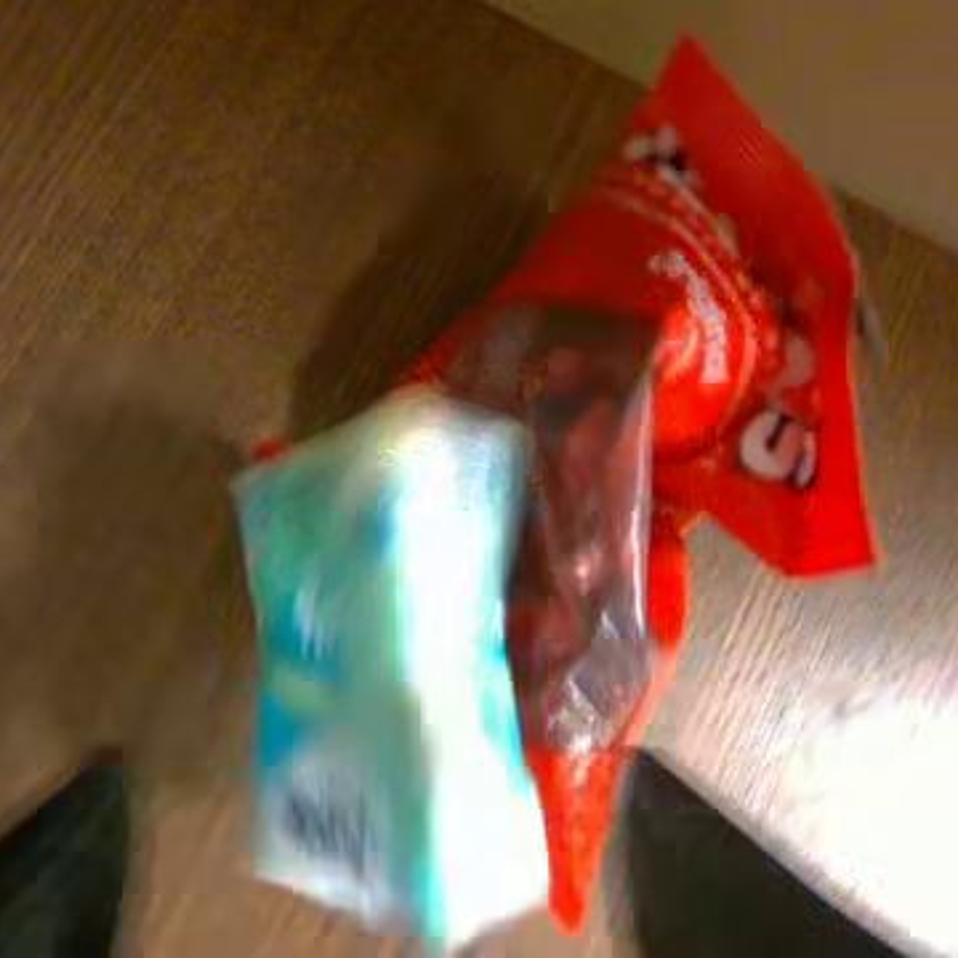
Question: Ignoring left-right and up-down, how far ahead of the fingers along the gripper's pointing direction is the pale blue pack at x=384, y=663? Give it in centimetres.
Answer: 4.0 centimetres

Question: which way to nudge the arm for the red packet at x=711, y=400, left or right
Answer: right

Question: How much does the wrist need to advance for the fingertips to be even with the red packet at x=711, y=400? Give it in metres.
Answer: 0.086 metres

